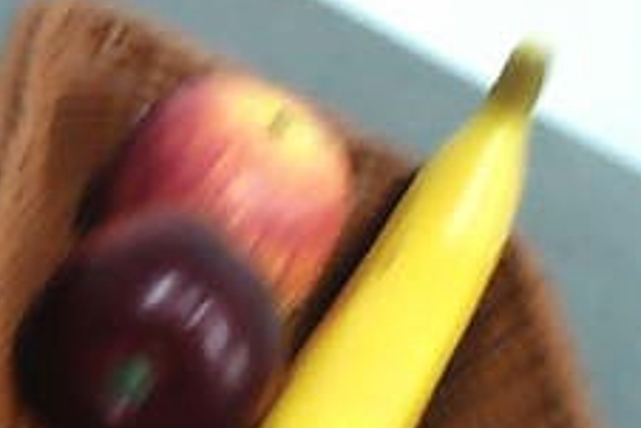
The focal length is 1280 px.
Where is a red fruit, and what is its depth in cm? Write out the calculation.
Position in the image: (154, 335)
Endpoints: (55, 278), (258, 413)
Size in pixels = √((258 − 55)² + (413 − 278)²) = 244 px
Real size ≈ 6.0 cm
Depth = focal length × real size / size in pixels = 1280 × 6.0 / 244 = 31.5 cm
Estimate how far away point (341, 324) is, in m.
0.365
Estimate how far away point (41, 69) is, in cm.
35.1
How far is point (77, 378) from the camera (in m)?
0.313
